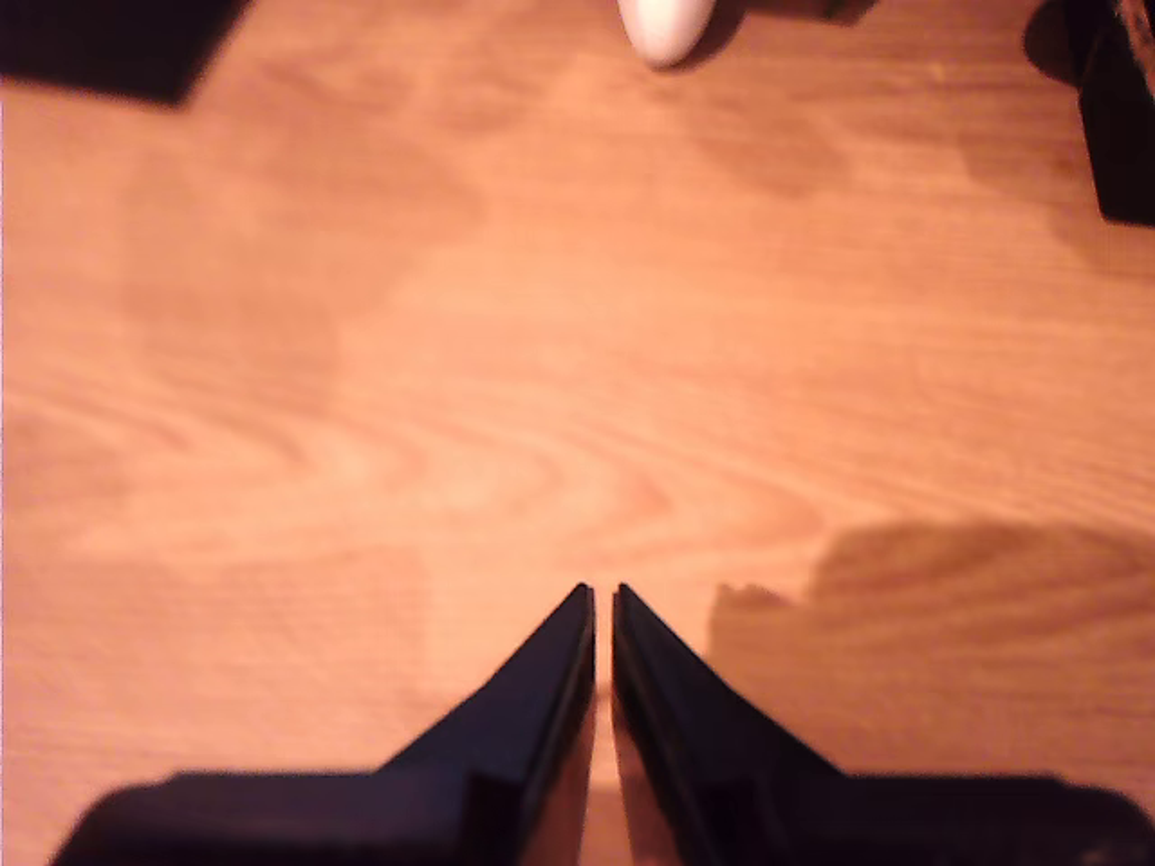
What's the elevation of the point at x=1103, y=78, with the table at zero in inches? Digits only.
1.2

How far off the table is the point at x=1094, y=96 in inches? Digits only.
1.0

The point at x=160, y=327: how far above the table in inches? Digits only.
0.0

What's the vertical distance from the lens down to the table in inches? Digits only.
8.0

